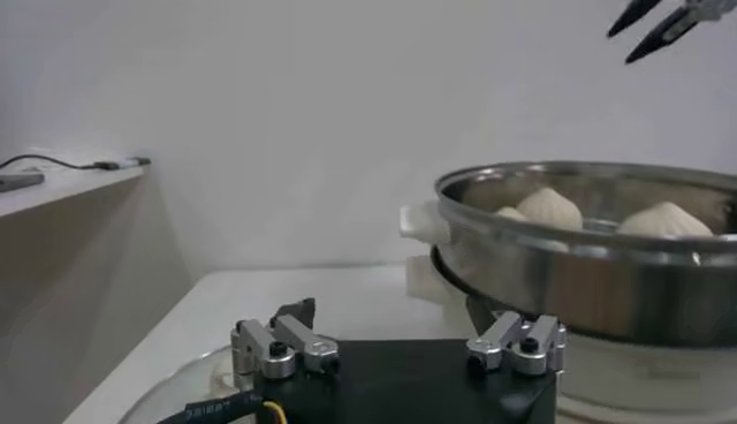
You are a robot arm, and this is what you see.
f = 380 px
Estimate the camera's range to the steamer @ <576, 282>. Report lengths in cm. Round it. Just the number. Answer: 25
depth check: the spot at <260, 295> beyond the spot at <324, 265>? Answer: No
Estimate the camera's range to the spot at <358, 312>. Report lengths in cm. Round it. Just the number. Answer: 57
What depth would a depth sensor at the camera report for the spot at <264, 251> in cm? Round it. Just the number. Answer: 73
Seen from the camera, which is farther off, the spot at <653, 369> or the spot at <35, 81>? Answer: spot at <35, 81>
